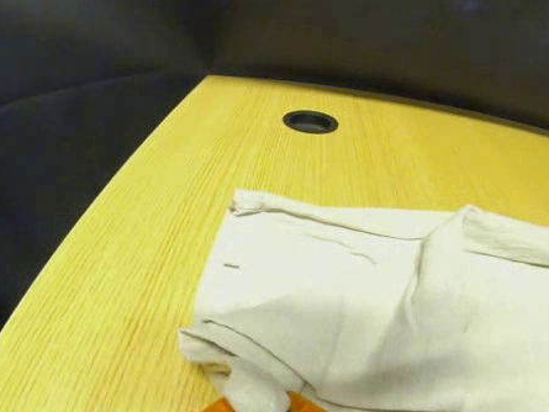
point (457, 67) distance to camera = 41.5 cm
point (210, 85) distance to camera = 44.3 cm
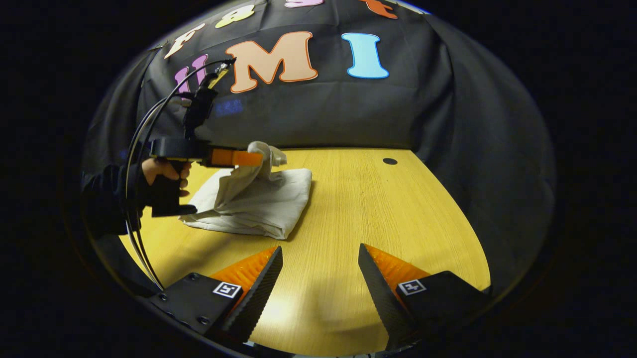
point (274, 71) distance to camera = 46.9 cm
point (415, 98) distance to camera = 50.9 cm
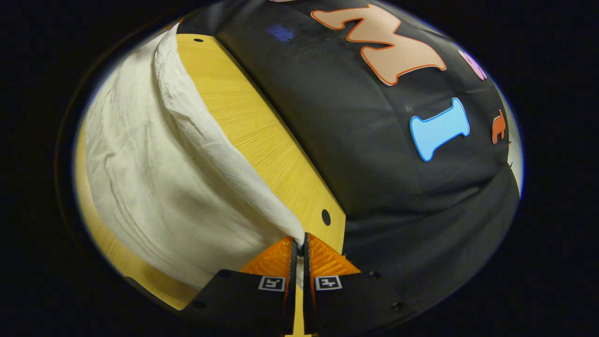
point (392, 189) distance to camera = 48.4 cm
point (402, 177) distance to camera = 44.7 cm
